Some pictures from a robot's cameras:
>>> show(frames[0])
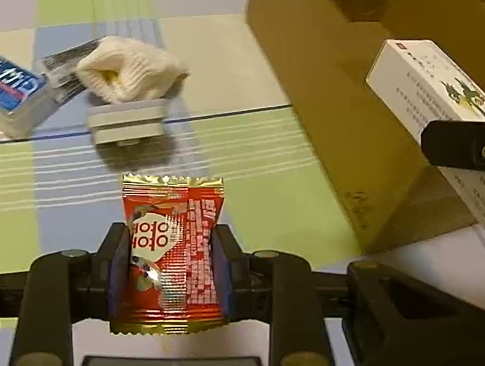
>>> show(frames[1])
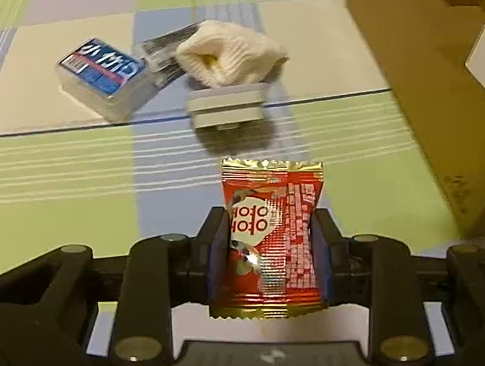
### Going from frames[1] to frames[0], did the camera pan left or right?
Right

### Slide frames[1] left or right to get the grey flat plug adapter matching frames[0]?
Left

